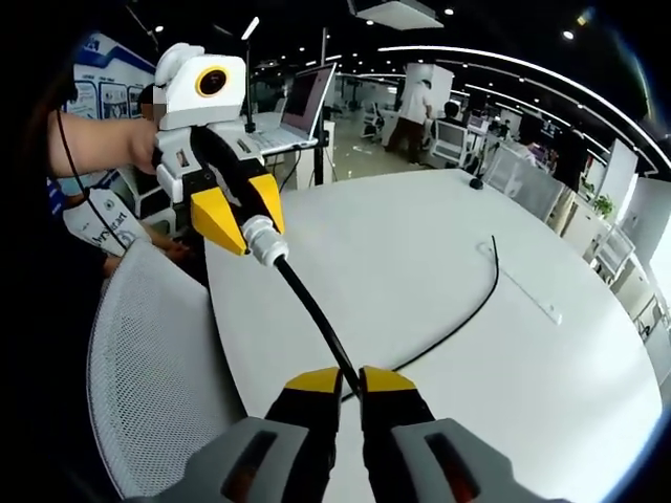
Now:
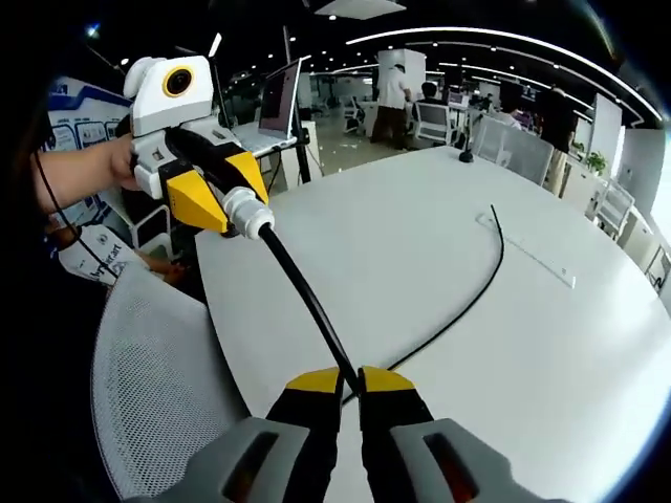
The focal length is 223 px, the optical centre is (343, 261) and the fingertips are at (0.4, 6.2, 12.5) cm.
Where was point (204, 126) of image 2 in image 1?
[231, 131]
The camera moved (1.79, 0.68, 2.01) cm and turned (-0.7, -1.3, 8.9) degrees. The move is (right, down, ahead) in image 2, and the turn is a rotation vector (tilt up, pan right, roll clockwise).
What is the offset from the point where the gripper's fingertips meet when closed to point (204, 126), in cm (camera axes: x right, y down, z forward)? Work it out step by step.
In image 1: (231, 131)
Lens distortion: too large to triangulate
Depth ≈ 13.7 cm
Right of the camera ≈ -11.9 cm
Down from the camera ≈ -11.6 cm
Offset = (right, down, depth) - fingertips = (-11.9, -11.6, 13.7) - (0.4, 6.2, 12.5) = (-12.3, -17.8, 1.2) cm
Between the fingers? no
